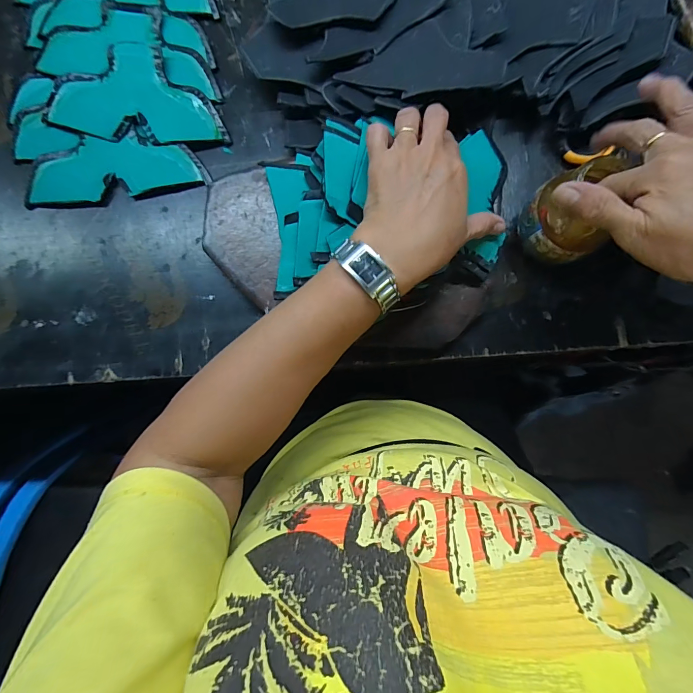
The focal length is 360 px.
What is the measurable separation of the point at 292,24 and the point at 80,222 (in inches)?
10.74

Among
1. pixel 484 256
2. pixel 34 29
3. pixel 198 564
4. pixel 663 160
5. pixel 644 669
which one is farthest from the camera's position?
pixel 34 29

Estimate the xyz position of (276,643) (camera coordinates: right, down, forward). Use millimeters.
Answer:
(-30, 126, 154)

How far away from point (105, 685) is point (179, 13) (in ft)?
1.697

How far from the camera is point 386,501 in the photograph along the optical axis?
24.0cm

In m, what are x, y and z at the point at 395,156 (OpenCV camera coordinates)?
(0.035, -0.137, 0.261)

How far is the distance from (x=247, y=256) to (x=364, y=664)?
301 mm

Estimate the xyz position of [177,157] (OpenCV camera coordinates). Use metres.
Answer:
(-0.165, -0.185, 0.354)

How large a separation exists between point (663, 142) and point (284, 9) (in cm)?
32.7

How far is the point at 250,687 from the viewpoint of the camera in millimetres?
141

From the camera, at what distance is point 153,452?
0.230 metres

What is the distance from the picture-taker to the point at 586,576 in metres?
0.182

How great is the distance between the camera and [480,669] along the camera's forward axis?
15.2 centimetres

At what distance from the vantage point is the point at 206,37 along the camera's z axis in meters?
0.368

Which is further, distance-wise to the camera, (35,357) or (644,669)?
(35,357)

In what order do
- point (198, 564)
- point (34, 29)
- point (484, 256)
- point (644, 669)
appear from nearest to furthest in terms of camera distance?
point (644, 669) < point (198, 564) < point (484, 256) < point (34, 29)

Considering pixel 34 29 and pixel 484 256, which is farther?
pixel 34 29

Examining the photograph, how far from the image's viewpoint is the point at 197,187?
361mm

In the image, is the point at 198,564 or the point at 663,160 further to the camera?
the point at 663,160

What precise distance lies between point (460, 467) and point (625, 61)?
0.388 m

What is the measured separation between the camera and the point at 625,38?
329mm

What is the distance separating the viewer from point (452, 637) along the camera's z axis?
162 millimetres

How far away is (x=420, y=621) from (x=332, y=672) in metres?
0.043
